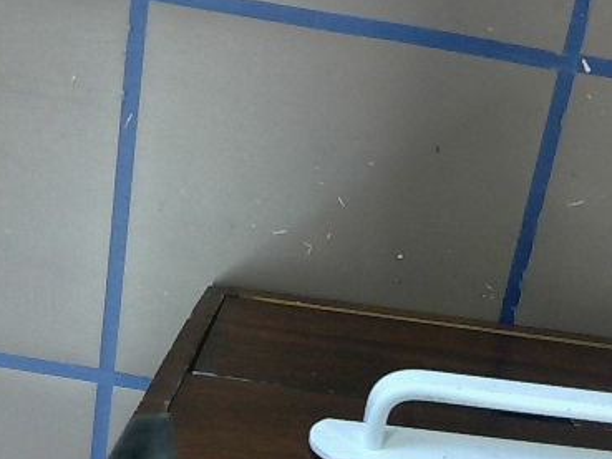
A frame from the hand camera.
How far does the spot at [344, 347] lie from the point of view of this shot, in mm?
Approximately 410 millimeters
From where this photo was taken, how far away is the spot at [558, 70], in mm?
Approximately 426 millimeters
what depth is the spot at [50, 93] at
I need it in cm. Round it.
Approximately 45 centimeters
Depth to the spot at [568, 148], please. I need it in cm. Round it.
Approximately 44 centimeters
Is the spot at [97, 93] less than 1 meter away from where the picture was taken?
Yep
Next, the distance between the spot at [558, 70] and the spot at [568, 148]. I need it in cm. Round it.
Approximately 4 centimeters
